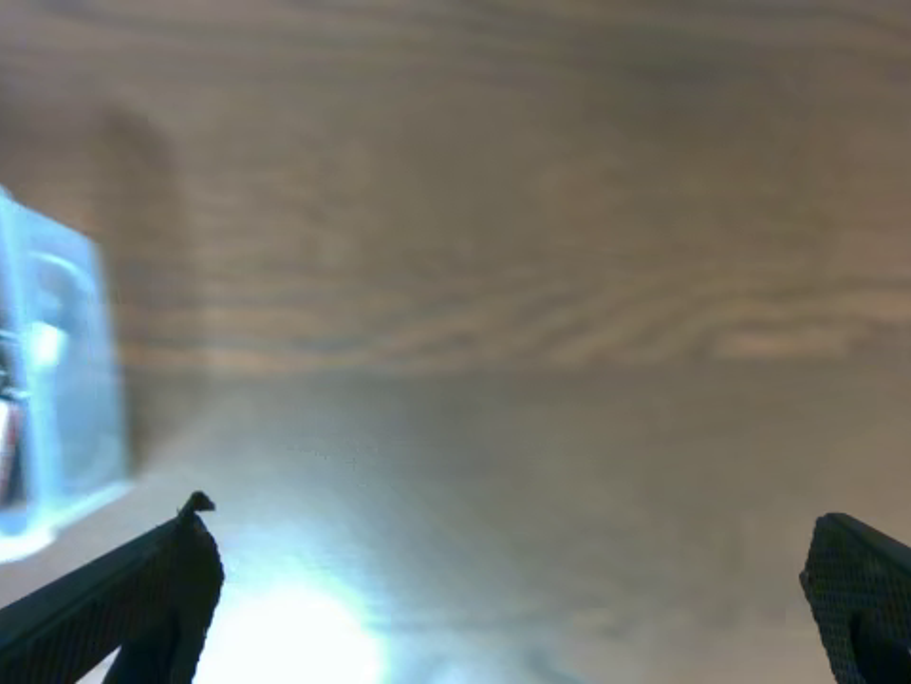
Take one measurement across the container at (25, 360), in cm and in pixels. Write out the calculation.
Actual size ~ 17.0 cm
Edge pixels: (16, 204), (16, 557)
Apparent size = 557 - 204 = 353 px
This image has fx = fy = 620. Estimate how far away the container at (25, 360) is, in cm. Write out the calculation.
Depth = focal length * actual size / apparent size = 620 * 17.0 / 353 = 29.9 cm
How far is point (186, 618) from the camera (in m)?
0.088
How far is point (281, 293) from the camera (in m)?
0.394
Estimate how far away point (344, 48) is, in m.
0.405
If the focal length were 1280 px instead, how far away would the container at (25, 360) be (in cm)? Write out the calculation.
Depth = focal length * actual size / apparent size = 1280 * 17.0 / 353 = 61.6 cm
